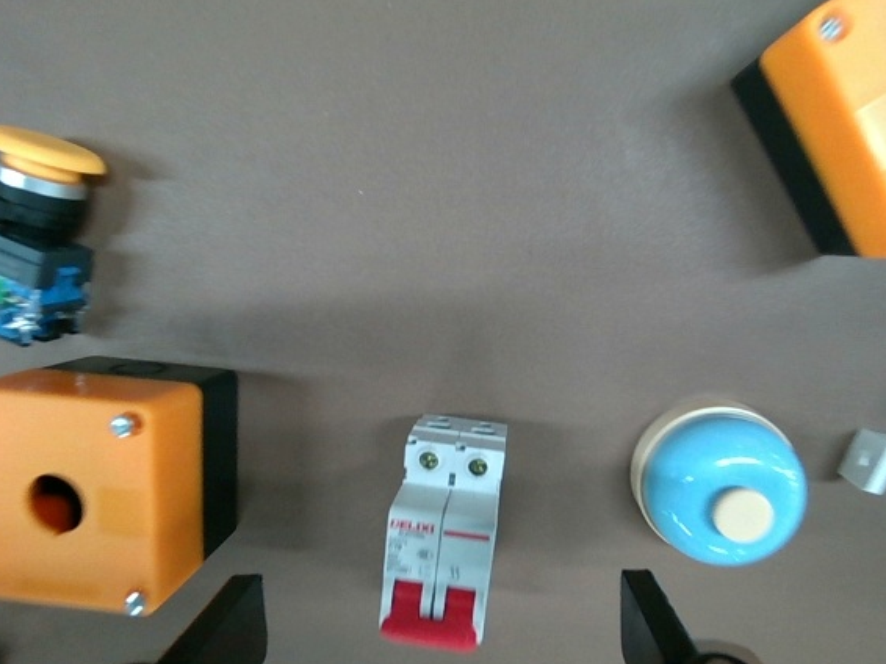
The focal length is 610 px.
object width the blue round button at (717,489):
63 mm
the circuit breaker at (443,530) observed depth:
197 mm
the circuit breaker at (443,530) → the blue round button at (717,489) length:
99 mm
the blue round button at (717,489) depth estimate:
215 mm
